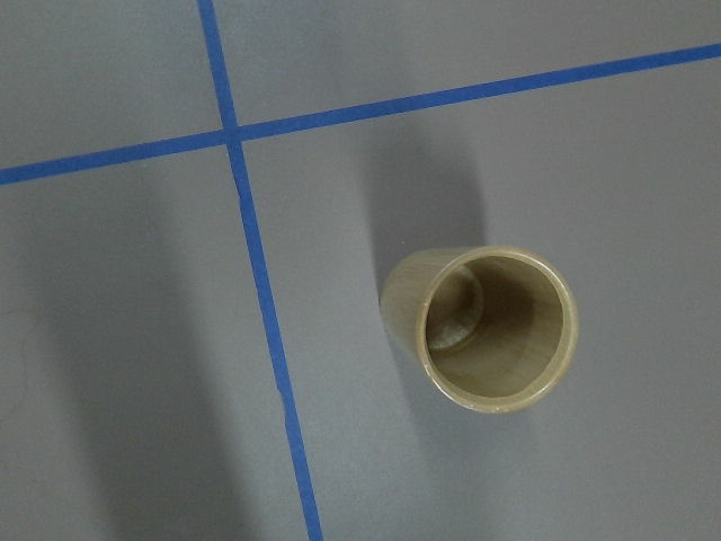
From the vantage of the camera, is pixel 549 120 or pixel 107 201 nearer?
pixel 107 201

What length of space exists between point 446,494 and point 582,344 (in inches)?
5.93

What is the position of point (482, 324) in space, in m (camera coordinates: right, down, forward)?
(0.084, 0.039, 0.364)

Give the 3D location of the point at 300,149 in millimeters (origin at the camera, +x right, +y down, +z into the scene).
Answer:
(-43, -83, 361)

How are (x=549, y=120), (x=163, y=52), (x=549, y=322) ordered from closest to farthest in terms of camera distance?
1. (x=549, y=322)
2. (x=163, y=52)
3. (x=549, y=120)

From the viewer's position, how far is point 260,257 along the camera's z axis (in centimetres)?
36.3

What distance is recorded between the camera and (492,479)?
388 millimetres

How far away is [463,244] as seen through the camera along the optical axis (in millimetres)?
377

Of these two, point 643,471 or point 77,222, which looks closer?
point 77,222

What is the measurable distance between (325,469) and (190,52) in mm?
304

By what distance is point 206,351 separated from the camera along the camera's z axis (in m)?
0.362

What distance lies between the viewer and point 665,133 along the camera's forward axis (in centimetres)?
38.6

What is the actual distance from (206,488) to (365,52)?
1.067 feet

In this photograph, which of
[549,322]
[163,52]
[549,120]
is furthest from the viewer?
[549,120]

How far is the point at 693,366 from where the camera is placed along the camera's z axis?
0.398 metres

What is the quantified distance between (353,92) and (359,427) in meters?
0.238

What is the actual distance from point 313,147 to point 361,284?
102mm

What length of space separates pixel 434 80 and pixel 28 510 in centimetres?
41.0

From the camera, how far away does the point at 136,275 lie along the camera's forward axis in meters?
0.355

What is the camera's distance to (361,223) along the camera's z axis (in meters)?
0.368

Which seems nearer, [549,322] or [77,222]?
[549,322]

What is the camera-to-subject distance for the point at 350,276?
370mm

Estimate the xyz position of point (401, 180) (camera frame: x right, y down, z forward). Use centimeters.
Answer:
(2.8, -6.2, 36.9)
